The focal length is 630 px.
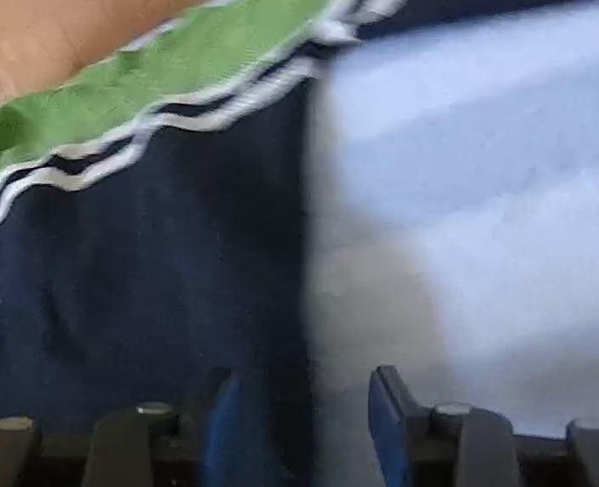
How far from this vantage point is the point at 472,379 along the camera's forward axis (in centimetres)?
16.8

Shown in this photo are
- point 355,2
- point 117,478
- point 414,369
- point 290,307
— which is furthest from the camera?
point 355,2

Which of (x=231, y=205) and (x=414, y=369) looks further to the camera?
(x=231, y=205)

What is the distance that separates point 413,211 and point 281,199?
0.196 ft

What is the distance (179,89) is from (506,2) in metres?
0.20

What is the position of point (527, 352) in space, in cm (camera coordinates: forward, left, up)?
(16.5, -6.3, -3.0)

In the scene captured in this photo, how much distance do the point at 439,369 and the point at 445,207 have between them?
0.206 ft

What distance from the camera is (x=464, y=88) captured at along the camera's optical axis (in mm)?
251

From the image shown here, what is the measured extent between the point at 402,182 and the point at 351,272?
42mm

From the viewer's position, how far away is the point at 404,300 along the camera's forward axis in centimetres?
19.8

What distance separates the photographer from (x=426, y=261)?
0.20 meters

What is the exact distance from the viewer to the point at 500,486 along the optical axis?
7.2 cm

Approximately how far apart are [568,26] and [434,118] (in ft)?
0.26

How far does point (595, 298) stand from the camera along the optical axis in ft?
0.54

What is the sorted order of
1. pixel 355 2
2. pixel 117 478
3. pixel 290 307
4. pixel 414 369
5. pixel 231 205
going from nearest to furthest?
1. pixel 117 478
2. pixel 414 369
3. pixel 290 307
4. pixel 231 205
5. pixel 355 2

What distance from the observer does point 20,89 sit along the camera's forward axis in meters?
0.65

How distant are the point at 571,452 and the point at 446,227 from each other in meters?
0.13

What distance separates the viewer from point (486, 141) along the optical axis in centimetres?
22.6

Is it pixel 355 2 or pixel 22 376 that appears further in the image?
pixel 355 2

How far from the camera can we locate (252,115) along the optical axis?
308 millimetres

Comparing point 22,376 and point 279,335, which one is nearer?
point 279,335

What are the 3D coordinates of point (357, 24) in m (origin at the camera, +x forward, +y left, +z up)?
(0.324, -0.031, 0.118)

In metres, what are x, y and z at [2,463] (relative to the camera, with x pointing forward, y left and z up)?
(0.074, 0.040, -0.030)
